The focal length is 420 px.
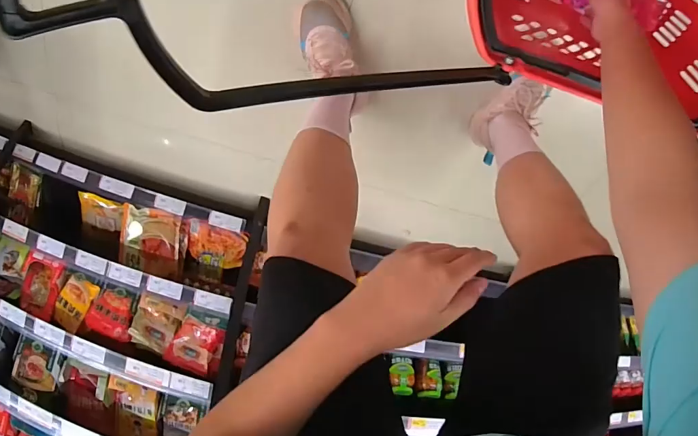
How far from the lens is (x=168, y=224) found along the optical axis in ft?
3.611

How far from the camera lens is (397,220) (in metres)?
1.288

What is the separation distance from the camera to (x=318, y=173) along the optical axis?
605mm

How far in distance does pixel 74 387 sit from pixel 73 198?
0.559 m

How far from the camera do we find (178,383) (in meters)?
0.856

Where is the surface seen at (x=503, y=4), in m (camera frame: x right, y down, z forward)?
(0.206, -0.295, 0.494)

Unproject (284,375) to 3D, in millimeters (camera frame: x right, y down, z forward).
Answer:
(-61, 139, 350)

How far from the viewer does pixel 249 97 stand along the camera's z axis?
320 mm

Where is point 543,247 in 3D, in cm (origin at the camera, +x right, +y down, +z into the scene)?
(25.6, 4.3, 51.0)

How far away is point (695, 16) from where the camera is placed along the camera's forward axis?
18.01 inches

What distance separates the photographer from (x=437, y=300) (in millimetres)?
347

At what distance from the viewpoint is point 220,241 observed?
3.796 feet

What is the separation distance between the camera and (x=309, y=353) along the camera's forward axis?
35.0cm
